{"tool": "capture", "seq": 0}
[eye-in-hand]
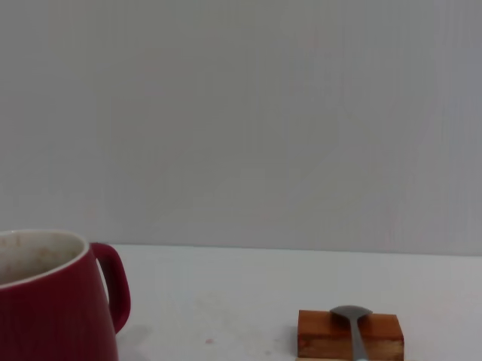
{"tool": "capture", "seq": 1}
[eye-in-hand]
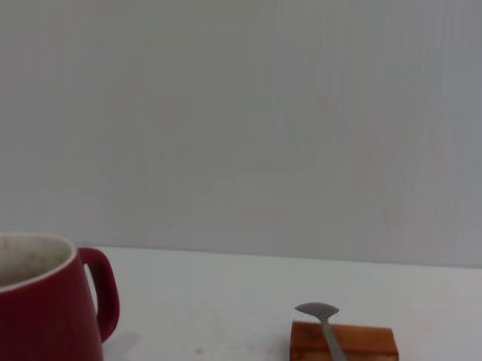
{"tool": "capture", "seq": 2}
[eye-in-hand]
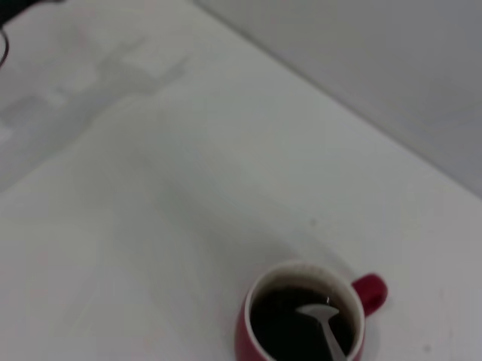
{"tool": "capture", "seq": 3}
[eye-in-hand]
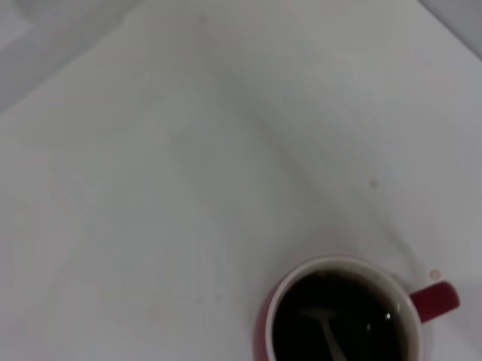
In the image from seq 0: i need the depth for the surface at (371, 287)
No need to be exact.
Somewhere near 371 millimeters.

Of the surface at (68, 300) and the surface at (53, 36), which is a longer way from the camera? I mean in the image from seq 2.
That's the surface at (53, 36).

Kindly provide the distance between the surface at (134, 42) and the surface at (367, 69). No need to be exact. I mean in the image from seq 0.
About 207 millimeters apart.

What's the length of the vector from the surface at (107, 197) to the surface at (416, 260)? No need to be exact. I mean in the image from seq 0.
The distance is about 306 millimeters.

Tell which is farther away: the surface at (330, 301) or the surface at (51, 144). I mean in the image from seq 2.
That would be the surface at (51, 144).

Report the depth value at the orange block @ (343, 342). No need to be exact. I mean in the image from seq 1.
It's 266 millimeters away.

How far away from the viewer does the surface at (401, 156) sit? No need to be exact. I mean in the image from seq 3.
Looks like 357 millimeters.

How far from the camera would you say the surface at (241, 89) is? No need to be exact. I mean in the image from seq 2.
562 millimeters from the camera.

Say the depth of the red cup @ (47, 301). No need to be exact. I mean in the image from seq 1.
192 millimeters or so.

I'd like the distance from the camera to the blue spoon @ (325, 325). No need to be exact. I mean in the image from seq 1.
Maybe 284 millimeters.

